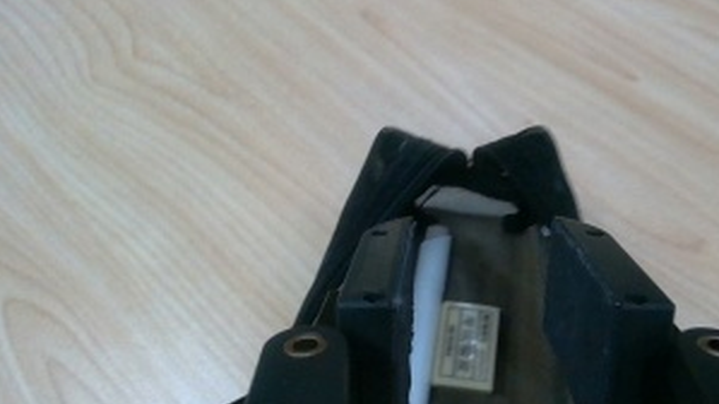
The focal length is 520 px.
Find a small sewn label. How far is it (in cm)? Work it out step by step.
Position in the image: (467, 330)
Edge pixels: (461, 389), (471, 303)
Size in the image = sqrt((471 - 461)^2 + (389 - 303)^2) = 87 px
Physical size: about 3.3 cm
Depth = focal length * physical size / size in the image = 520 * 3.3 / 87 = 19.7 cm
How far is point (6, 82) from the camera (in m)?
0.283
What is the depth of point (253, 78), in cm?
27.6
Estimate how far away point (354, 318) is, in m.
0.075
